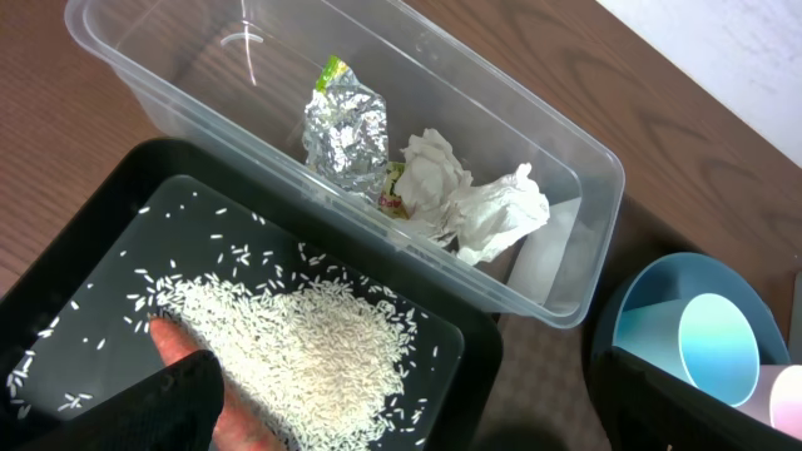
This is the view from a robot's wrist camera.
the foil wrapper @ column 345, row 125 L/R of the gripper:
left
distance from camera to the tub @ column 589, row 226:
28.1 cm
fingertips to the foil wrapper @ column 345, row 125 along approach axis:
21.8 cm
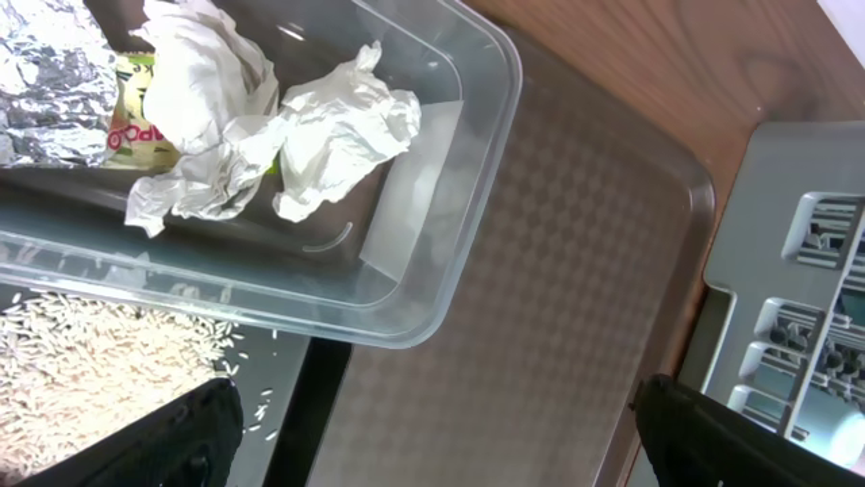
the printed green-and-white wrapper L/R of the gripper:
left
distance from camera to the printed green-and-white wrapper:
19.0 cm
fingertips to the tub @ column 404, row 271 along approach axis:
10.7 cm
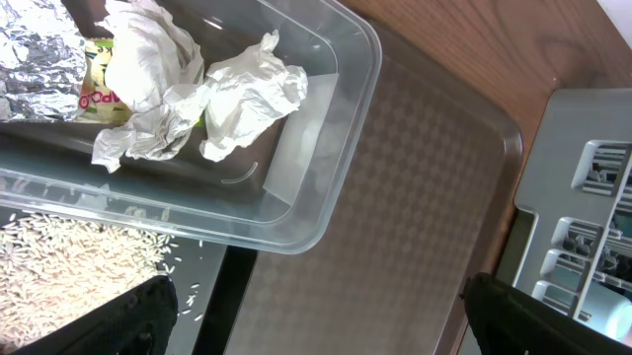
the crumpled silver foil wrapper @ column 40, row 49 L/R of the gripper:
left
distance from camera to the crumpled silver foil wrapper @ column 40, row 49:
17.2 cm
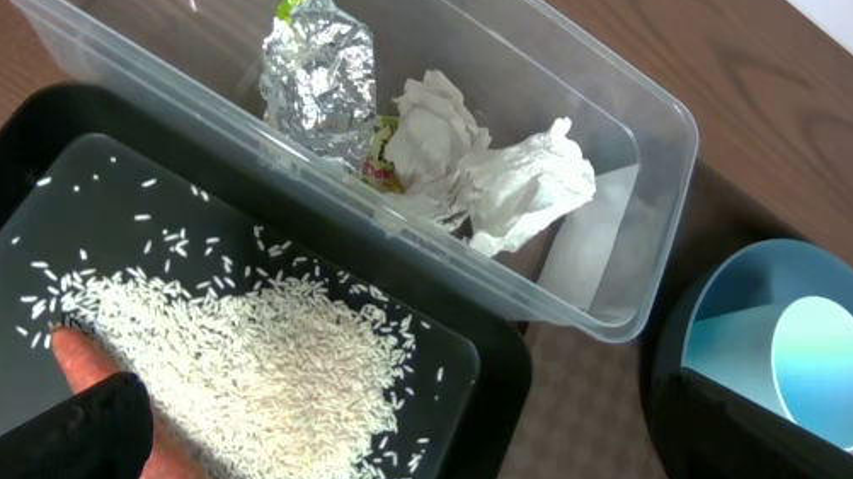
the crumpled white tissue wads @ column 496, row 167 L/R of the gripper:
right
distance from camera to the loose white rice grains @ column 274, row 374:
27.5 cm
